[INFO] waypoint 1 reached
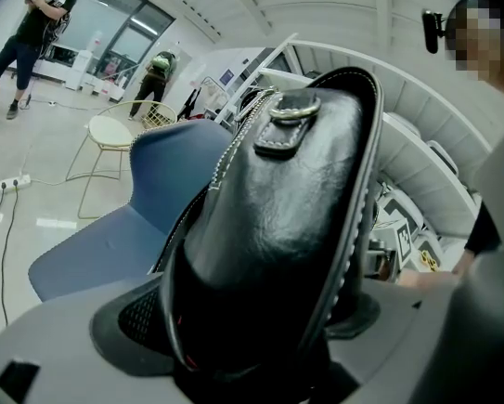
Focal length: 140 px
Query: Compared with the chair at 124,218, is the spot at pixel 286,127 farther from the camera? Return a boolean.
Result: false
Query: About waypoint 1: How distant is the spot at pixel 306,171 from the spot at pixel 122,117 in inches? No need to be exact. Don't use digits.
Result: one hundred forty-six inches
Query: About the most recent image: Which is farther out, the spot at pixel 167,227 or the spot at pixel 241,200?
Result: the spot at pixel 167,227
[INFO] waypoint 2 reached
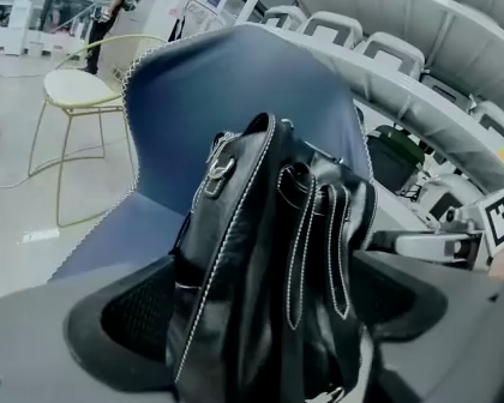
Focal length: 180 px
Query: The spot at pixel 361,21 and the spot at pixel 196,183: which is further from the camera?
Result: the spot at pixel 361,21
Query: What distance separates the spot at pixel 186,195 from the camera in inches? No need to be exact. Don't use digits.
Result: fourteen inches
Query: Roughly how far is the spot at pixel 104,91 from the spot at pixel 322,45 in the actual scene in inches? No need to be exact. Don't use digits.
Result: thirty-six inches
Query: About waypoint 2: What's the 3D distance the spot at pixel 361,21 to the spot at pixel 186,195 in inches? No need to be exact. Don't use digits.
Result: fifty-five inches
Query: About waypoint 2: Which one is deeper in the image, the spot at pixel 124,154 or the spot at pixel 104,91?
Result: the spot at pixel 124,154
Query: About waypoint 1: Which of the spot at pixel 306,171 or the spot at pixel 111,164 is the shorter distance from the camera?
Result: the spot at pixel 306,171
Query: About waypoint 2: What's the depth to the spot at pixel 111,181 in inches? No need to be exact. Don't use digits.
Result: thirty-five inches
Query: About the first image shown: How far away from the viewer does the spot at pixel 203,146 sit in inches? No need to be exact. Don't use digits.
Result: fifteen inches
